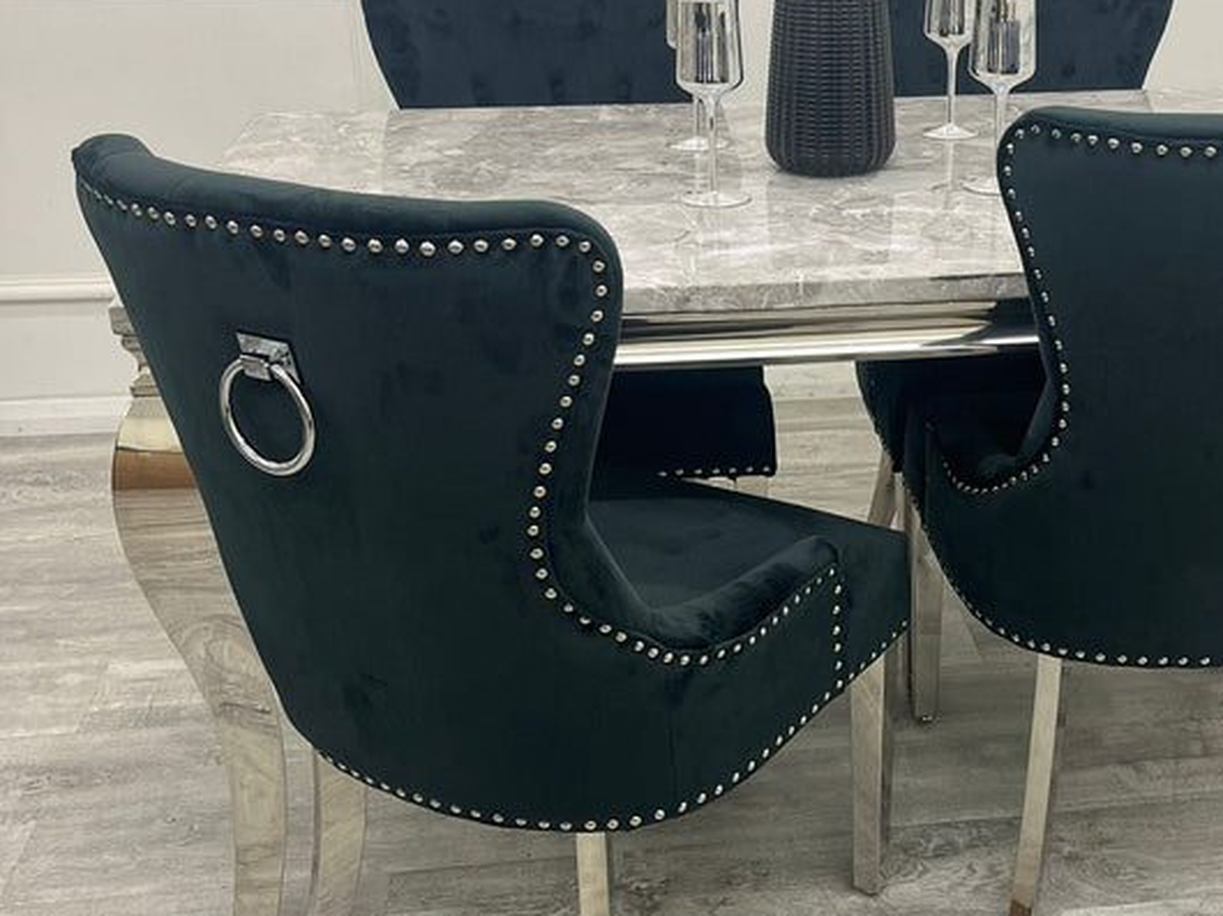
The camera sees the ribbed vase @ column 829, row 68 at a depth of 2.55 m.
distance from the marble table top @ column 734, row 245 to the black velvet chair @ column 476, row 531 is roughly 0.53 m
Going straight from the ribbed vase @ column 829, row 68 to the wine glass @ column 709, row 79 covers 0.16 m.
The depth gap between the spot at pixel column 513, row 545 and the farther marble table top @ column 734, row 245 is 0.39 m.
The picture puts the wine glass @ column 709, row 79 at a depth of 2.46 m.
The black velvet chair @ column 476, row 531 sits 1.93 m from the camera.
